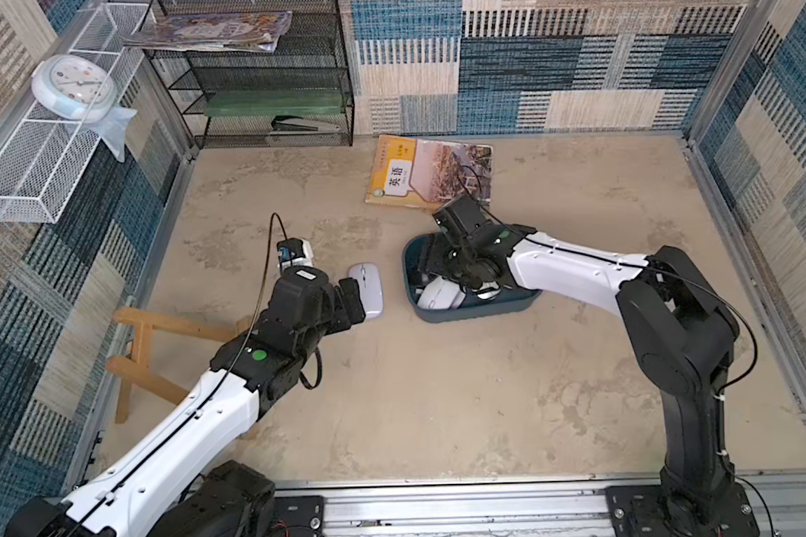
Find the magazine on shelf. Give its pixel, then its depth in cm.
(259, 31), 88.7 cm
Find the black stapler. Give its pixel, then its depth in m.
(281, 123), 1.114 m
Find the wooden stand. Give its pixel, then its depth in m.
(136, 367), 0.685 m
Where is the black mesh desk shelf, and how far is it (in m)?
(236, 67), 1.107 m
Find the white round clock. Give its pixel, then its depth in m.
(68, 87), 0.761 m
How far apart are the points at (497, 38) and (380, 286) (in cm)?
54.1
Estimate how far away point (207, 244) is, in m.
1.055
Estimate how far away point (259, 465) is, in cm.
80.9
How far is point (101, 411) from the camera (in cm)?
90.5
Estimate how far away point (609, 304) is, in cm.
56.1
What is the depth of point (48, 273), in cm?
80.8
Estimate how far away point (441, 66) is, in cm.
111.5
